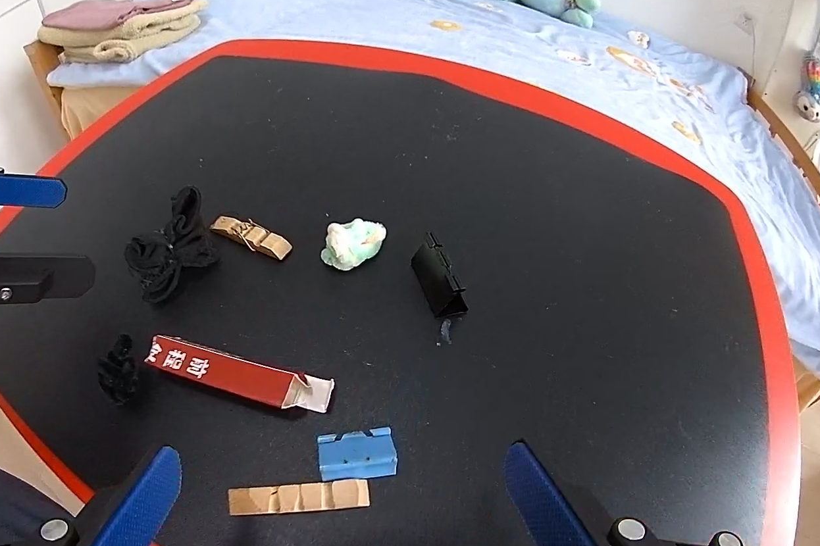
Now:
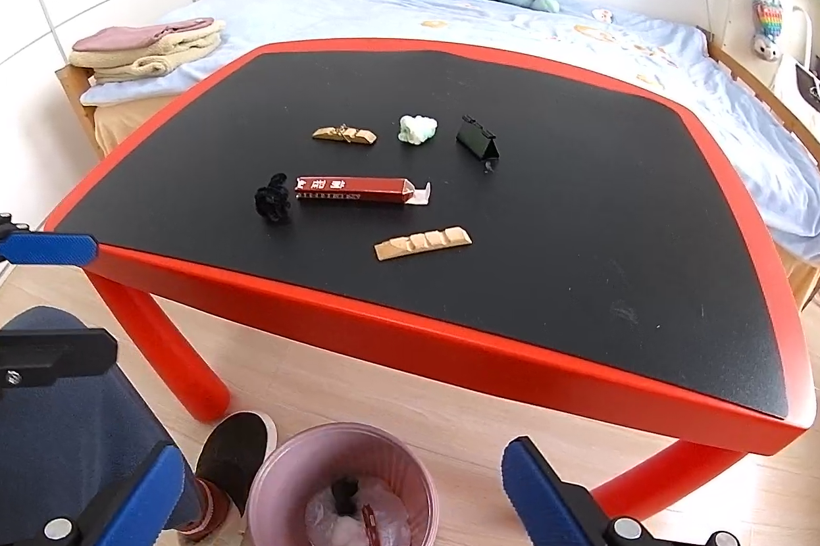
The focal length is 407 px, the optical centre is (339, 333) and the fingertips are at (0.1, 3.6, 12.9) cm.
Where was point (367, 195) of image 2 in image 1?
[234, 395]
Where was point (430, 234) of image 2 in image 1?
[308, 488]
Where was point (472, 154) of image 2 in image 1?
[427, 301]
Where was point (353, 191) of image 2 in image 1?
[213, 387]
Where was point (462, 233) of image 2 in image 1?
[357, 488]
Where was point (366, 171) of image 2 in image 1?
[271, 299]
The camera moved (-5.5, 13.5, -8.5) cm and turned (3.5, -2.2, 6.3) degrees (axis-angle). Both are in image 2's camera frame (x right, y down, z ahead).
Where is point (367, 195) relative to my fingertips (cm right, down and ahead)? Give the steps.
Match in image 1: (234, 395)
Lens distortion: small
With the camera's turn undone = (234, 395) rotated by (-3.5, 2.2, -6.3) degrees = (258, 430)
Shift in y = 430 - 195 = 235 px
Pixels from centre = 430 - 333 = 97 px
Depth = (focal length * move down - pixels from centre * move ahead) / shift = (407 * 13.5 - 97 * (-8.5)) / 235 = (5494.5 - (-824.5)) / 235 = 6319 / 235 = 26.9 cm
Right of the camera ~ 1.9 cm
Down from the camera ~ -9.5 cm
Offset = (right, down, depth) - fingertips = (1.9, -9.5, 26.9) - (0.1, 3.6, 12.9) = (1.8, -13.1, 14.0) cm
Is that point where the fingertips would close? no
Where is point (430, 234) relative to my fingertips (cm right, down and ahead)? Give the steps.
Match in image 1: (308, 488)
Lens distortion: small
With the camera's turn undone = (308, 488) rotated by (-3.5, 2.2, -6.3) degrees = (342, 519)
Shift in y = 519 - 234 = 285 px
Pixels from centre = 519 - 333 = 186 px
Depth = (focal length * move down - pixels from centre * move ahead) / shift = (407 * 13.5 - 186 * (-8.5)) / 285 = (5494.5 - (-1581)) / 285 = 7075.5 / 285 = 24.8 cm
Right of the camera ~ 5.8 cm
Down from the camera ~ -6.3 cm
Offset = (right, down, depth) - fingertips = (5.8, -6.3, 24.8) - (0.1, 3.6, 12.9) = (5.7, -9.9, 11.9) cm
Is that point where the fingertips would close? no
